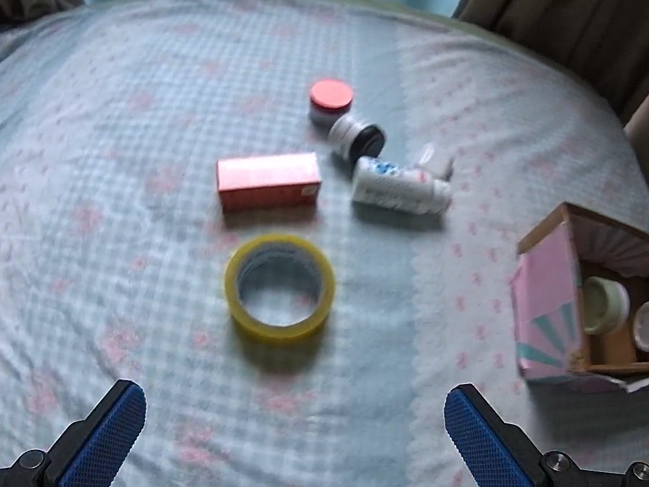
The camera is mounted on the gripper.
Could a parallel gripper set to 0.09 m close around the red box at (282, 179)? True or false?
=> true
What length does the red box at (282, 179) have (m)? Leave out the unit.
=> 0.102
I'm wondering how far the cardboard box at (549, 345) is from the red box at (282, 179). In m, please. Leave out the unit.
=> 0.318
